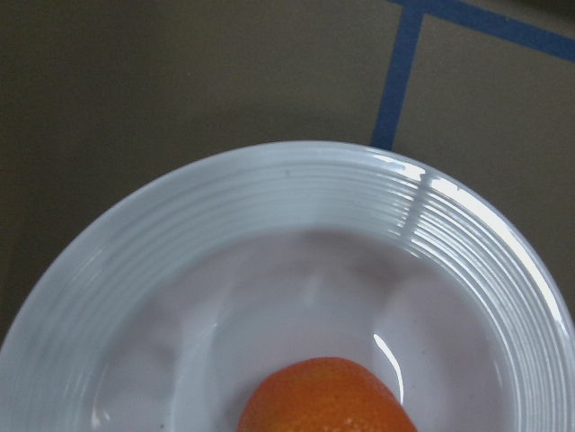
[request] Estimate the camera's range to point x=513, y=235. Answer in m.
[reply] 0.153 m
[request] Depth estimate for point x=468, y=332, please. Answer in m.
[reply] 0.162 m
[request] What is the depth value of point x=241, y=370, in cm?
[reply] 16.8 cm
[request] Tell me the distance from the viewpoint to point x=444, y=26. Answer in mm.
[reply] 181 mm
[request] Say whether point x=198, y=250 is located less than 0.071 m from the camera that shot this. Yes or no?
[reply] no
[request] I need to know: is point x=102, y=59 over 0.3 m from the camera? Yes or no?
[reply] no
